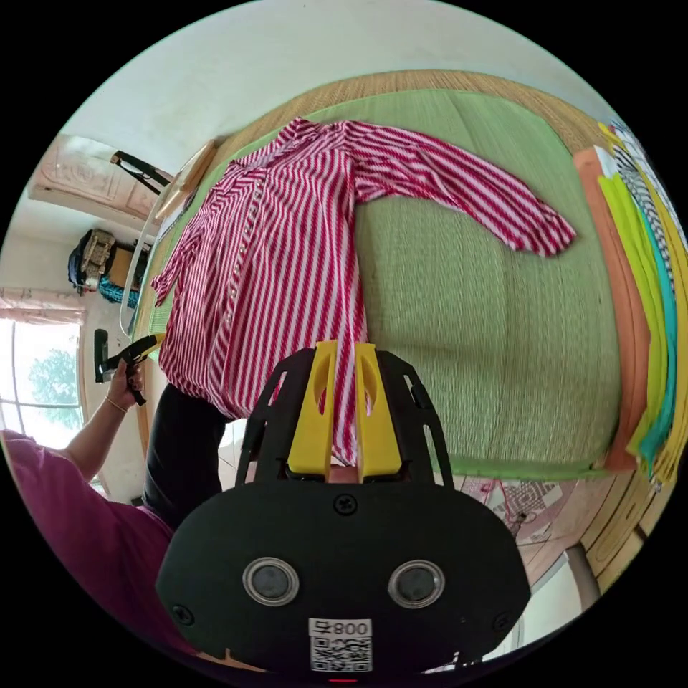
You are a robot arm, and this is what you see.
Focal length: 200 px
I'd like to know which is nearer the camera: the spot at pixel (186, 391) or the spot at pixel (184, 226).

The spot at pixel (186, 391).

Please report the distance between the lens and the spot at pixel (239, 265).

308 millimetres.

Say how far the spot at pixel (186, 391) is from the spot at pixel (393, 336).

477 millimetres.

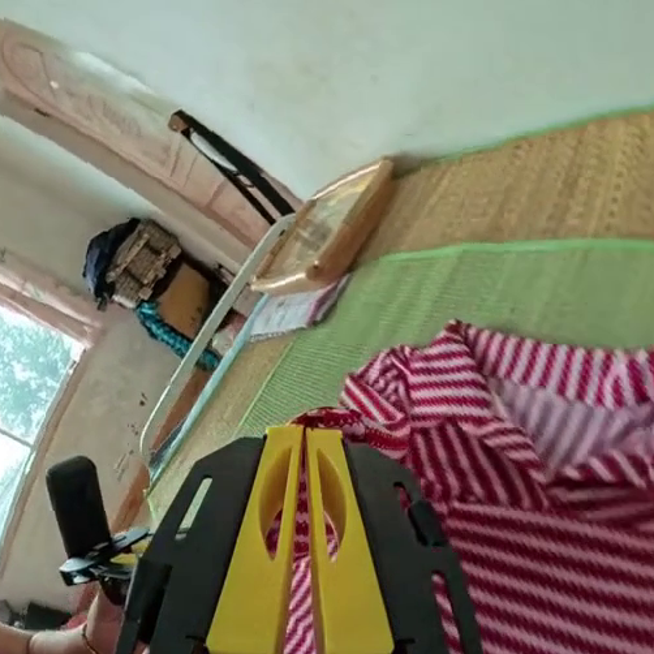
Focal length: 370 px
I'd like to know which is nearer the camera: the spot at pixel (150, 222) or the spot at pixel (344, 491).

The spot at pixel (344, 491).

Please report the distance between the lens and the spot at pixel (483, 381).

331 millimetres.

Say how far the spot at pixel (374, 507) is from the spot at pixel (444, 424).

285 millimetres.

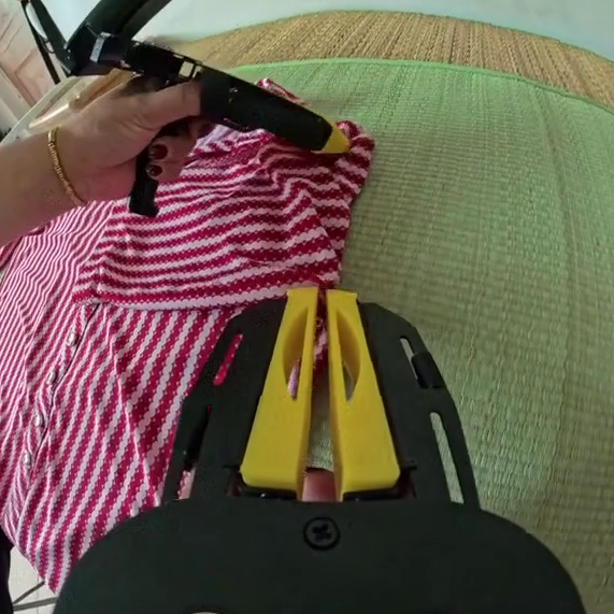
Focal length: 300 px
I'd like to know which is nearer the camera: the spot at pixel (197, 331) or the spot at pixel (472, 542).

The spot at pixel (472, 542).

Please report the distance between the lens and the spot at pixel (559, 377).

147 millimetres.

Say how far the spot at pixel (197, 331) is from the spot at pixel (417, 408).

186 millimetres.

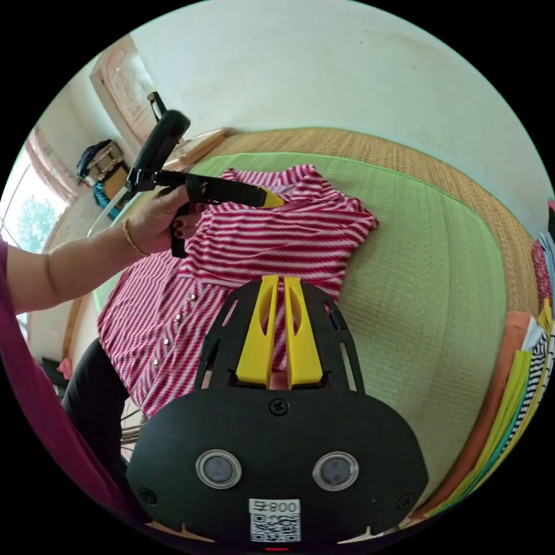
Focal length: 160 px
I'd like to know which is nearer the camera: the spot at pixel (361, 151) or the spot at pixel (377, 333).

The spot at pixel (377, 333).

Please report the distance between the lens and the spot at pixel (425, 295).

186 millimetres.

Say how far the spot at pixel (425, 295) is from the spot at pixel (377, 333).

101 millimetres.

